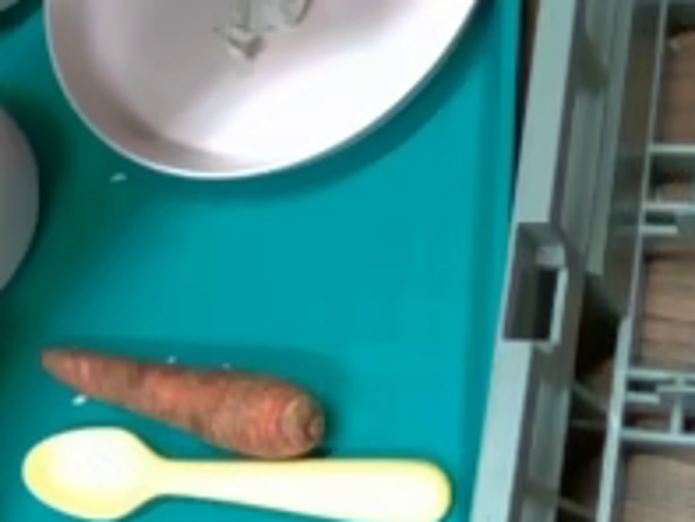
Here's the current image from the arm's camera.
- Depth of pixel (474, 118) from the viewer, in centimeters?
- The range from the camera to pixel (474, 118) is 40.3 cm.
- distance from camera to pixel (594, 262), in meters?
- The range from the camera to pixel (594, 262) is 0.313 m.
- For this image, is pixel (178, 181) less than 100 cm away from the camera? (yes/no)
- Yes
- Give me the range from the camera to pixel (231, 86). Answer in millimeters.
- The range from the camera to pixel (231, 86) is 445 mm.
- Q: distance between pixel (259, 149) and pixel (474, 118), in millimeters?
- The estimated distance from pixel (474, 118) to pixel (259, 149) is 82 mm.
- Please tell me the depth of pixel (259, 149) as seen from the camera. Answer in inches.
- The distance between the lens and pixel (259, 149) is 17.0 in.
